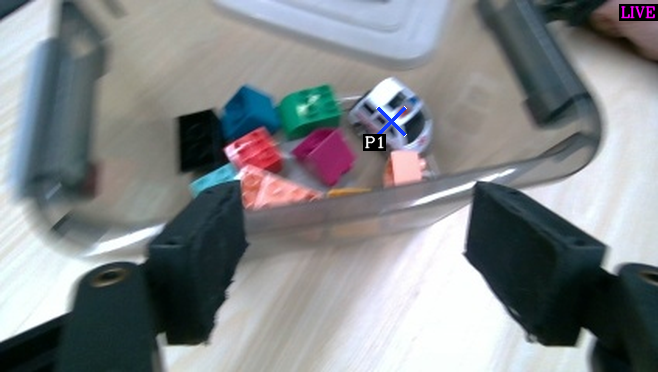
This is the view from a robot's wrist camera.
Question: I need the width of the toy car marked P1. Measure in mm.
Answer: 64mm.

